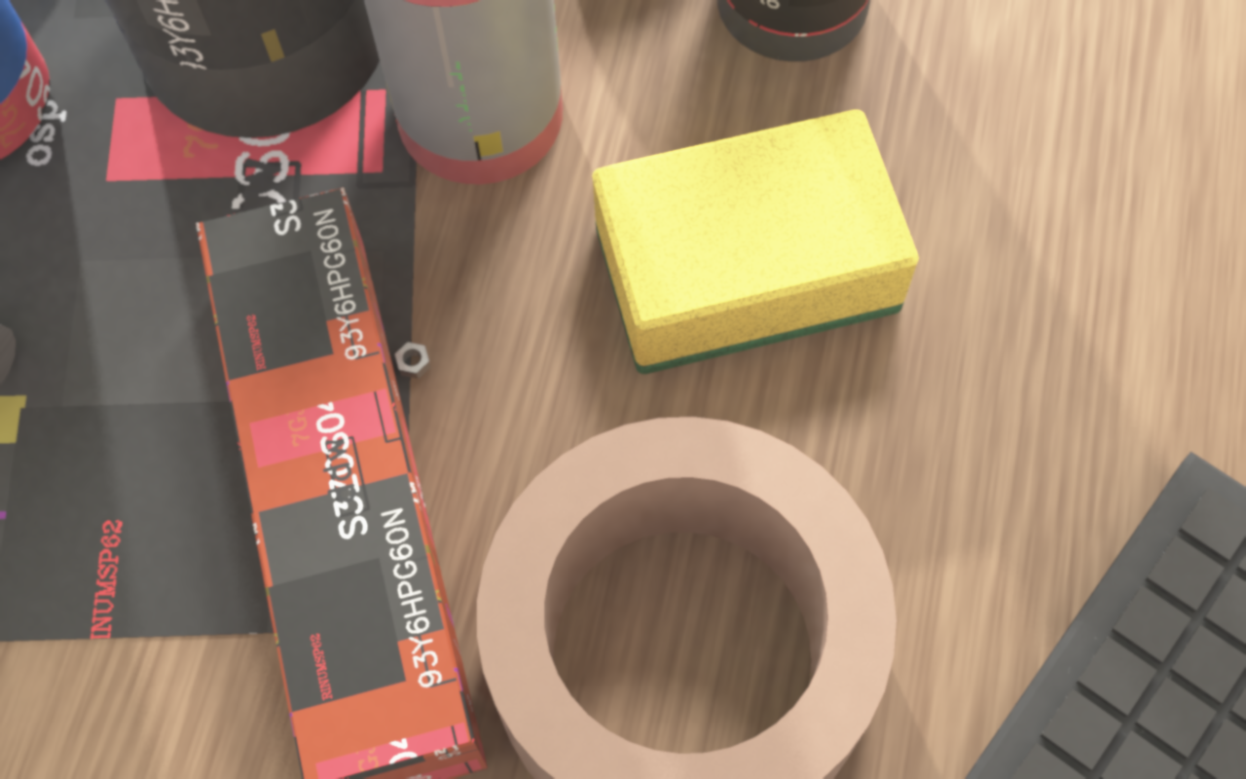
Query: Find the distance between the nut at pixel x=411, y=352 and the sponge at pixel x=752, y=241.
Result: approx 11.4 cm
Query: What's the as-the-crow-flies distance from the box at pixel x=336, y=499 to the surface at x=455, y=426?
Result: Best guess: 6.1 cm.
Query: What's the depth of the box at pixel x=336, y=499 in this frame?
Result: Roughly 44.3 cm.
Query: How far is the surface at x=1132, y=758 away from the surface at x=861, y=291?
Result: Just about 15.6 cm.
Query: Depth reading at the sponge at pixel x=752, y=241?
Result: Around 47.8 cm.
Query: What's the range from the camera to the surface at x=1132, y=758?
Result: Somewhere near 43.3 cm.
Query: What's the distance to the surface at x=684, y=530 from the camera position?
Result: It's roughly 47.7 cm from the lens.
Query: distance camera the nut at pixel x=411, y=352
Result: It's about 50.1 cm away.
